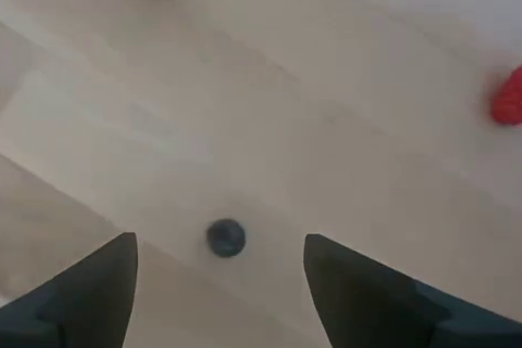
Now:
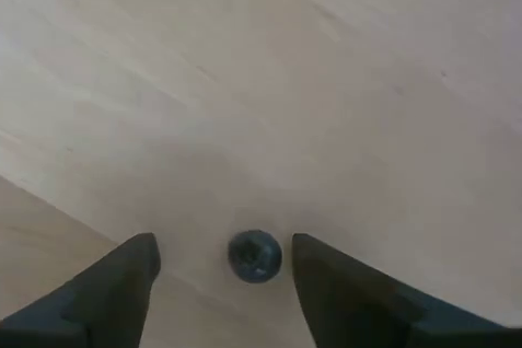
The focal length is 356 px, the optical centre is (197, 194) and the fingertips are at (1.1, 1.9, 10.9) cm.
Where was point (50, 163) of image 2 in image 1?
[81, 173]
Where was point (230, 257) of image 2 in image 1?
[207, 238]
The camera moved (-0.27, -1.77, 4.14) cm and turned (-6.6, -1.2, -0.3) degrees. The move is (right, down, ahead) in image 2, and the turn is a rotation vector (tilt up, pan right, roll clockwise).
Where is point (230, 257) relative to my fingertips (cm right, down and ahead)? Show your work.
Same point in image 1: (207, 238)
Lens distortion: small
Corrected for the turn = (207, 238) rotated by (6.6, 1.2, 0.3) degrees = (214, 197)
Parallax in y = 197 − 257 = -60 px
Pixels from centre = 197 − 194 = 3 px
Depth = (focal length × move down − pixels from centre × move ahead) / parallax = (356 × (-1.77) − 3 × 4.14) / (-60) = (-630.12 − 12.42) / (-60) = -642.54 / (-60) = 10.7 cm
Right of the camera = (x − centre x) × depth / focal length = (230 − 197) × 10.7 / 356 = 1.0 cm
Down from the camera = (y − centre y) × depth / focal length = (257 − 194) × 10.7 / 356 = 1.9 cm
Offset = (right, down, depth) − fingertips = (1.0, 1.9, 10.7) − (1.1, 1.9, 10.9) = (-0.1, 0.0, -0.2) cm
Is that point where the fingertips would close? yes
